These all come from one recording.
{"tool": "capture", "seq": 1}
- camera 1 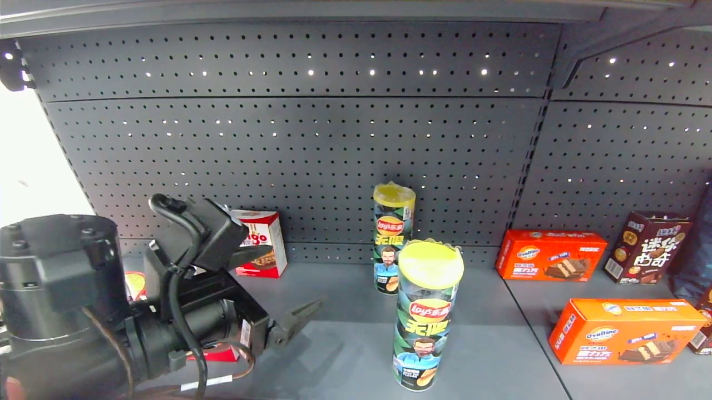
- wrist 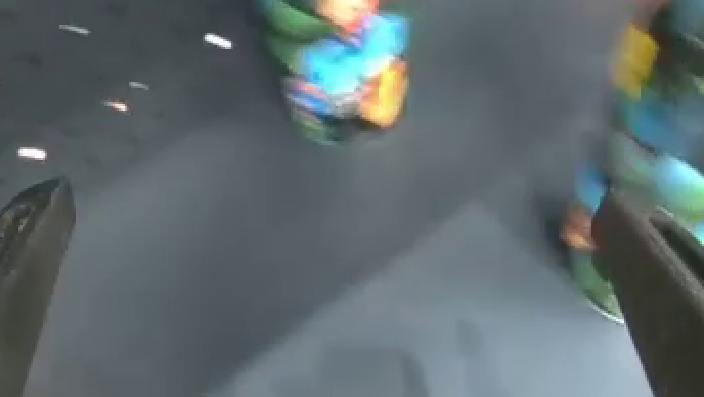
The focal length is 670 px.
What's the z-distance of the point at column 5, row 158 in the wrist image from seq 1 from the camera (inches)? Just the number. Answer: 13.3
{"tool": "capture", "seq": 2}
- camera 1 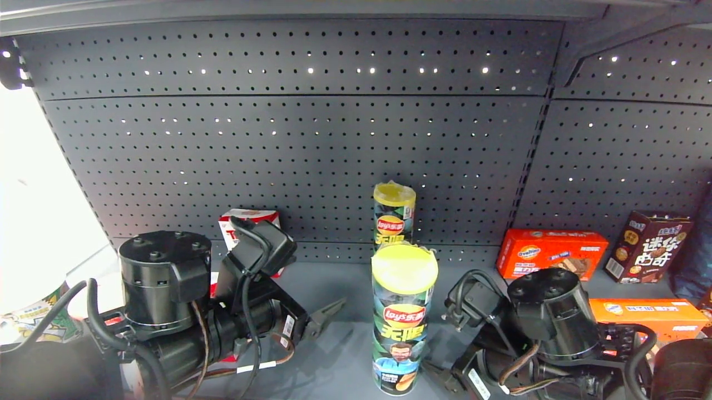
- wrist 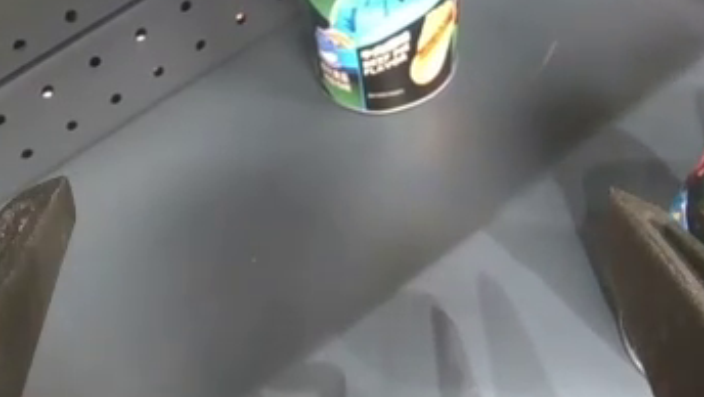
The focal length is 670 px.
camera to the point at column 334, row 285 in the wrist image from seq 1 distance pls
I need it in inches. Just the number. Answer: 13.3
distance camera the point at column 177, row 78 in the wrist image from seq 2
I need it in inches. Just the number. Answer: 12.9
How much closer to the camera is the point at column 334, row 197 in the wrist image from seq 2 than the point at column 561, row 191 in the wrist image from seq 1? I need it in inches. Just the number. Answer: 2.3
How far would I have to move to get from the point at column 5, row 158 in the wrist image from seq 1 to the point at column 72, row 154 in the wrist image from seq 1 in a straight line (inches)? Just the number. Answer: 1.4
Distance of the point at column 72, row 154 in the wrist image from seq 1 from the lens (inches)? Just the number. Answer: 14.1
